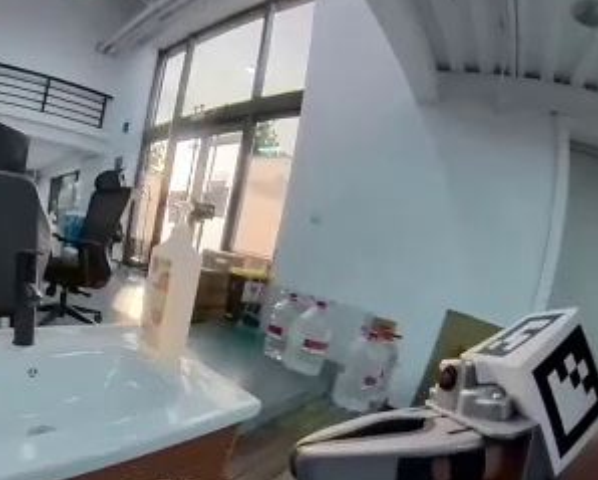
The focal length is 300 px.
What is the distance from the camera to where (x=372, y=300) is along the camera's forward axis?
9.030 ft

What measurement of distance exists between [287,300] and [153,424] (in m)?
2.020

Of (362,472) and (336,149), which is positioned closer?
(362,472)

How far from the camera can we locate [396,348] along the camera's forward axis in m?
2.178

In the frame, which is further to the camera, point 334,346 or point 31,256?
point 334,346

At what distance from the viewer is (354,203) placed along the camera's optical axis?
298.6 centimetres

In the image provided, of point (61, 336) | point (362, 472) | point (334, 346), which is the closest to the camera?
point (362, 472)

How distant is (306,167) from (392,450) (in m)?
3.236

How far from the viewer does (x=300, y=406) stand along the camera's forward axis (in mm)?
1673

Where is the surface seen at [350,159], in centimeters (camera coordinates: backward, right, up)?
(-306.8, 48.5, 74.2)

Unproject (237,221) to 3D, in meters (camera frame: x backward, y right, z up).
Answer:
(-3.946, -0.755, 0.245)

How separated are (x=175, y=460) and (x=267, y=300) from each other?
8.578 ft

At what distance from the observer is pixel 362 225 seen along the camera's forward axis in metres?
2.919

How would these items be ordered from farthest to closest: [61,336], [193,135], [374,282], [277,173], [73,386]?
[193,135] → [277,173] → [374,282] → [61,336] → [73,386]

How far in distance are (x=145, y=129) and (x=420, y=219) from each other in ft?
15.314

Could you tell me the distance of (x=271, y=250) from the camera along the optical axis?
11.866 feet

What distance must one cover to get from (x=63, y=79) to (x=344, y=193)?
5.199 metres

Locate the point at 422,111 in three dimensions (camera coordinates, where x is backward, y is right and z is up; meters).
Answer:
(-2.837, 1.105, 1.124)

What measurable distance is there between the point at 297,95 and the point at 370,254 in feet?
6.728

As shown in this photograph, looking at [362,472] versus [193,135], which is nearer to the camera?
[362,472]

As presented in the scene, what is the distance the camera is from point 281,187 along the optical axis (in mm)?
3702

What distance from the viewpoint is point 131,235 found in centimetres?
474.6

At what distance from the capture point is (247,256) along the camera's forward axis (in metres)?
3.644
